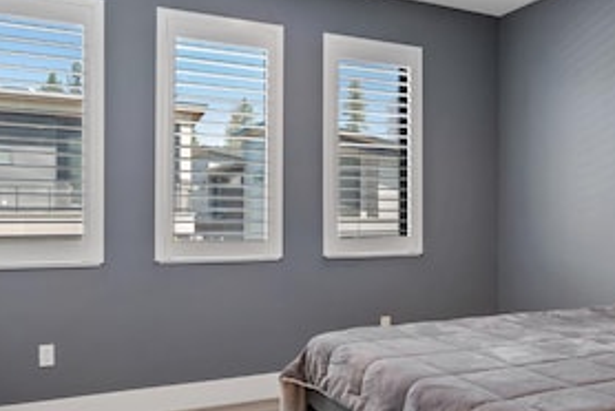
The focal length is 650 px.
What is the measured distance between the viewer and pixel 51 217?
12.7 ft

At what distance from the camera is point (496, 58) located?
16.8 feet

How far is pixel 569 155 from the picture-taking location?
170 inches

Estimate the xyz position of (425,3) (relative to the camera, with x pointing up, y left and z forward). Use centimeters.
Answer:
(153, -91, 486)

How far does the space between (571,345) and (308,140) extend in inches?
92.7

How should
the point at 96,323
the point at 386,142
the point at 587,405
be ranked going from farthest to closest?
the point at 386,142 → the point at 96,323 → the point at 587,405

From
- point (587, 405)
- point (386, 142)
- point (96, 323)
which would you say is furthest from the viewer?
point (386, 142)

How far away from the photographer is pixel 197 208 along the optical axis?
4183 millimetres

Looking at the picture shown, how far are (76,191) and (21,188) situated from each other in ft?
0.89

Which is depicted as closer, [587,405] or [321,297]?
[587,405]

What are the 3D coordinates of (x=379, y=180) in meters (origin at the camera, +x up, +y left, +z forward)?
(0.19, -0.54, 4.73)

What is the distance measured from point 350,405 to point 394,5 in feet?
10.6

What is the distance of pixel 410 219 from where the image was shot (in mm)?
4815

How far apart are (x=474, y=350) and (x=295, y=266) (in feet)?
6.41

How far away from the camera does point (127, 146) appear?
4017mm

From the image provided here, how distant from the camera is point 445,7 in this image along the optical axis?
4.94 metres

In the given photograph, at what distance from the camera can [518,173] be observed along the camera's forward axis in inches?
190

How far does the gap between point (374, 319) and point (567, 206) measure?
5.18ft

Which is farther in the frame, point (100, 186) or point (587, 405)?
point (100, 186)

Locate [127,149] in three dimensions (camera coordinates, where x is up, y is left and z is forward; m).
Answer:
(0.33, 1.03, 4.02)

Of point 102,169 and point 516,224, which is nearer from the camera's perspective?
point 102,169

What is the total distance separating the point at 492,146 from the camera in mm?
5069

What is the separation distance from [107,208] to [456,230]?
2504 mm
